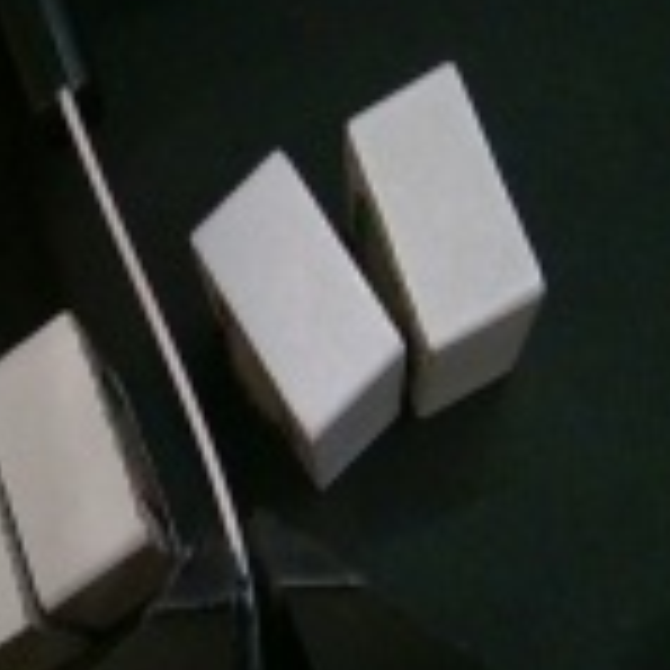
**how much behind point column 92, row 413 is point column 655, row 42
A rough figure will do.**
7 centimetres

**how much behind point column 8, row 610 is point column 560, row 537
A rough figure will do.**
4 centimetres

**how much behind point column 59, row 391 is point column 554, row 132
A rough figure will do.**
6 centimetres

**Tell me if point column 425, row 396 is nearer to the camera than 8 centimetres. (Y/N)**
N

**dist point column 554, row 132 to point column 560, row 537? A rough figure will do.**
7 centimetres

